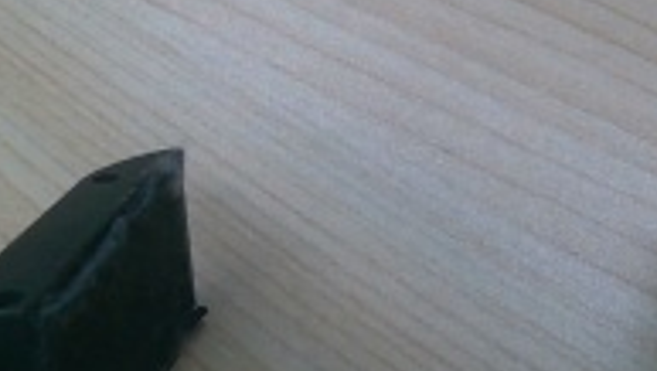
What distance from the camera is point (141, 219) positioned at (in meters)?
0.080

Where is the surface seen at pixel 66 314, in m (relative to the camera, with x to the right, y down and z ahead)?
(-0.022, 0.011, 0.065)

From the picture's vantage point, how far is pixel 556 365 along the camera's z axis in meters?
0.108

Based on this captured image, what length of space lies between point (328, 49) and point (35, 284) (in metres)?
0.079

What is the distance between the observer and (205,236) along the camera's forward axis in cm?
11.9

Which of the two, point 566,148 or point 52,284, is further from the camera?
point 566,148

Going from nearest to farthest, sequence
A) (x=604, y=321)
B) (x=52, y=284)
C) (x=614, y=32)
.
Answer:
(x=52, y=284), (x=604, y=321), (x=614, y=32)

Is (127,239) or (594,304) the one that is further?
(594,304)

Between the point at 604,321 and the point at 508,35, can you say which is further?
the point at 508,35

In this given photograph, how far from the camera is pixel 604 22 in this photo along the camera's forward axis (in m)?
0.134

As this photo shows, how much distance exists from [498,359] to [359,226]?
0.029m

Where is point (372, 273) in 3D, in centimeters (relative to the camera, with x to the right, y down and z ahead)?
(0.7, 1.3, 11.5)

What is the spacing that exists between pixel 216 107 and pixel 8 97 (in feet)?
0.115

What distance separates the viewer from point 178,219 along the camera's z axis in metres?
0.089

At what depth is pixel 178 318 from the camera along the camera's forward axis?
0.100 metres

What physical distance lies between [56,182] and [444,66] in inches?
2.67

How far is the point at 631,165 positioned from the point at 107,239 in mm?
87

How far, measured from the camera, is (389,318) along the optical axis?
11.2 cm

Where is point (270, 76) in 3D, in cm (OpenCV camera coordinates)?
(-1.0, -1.9, 13.1)

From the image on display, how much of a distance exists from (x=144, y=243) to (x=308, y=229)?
4.2 centimetres

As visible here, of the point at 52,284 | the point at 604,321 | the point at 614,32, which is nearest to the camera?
the point at 52,284

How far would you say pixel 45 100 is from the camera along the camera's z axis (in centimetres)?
13.1

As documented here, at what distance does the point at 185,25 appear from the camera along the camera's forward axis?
13.7 cm
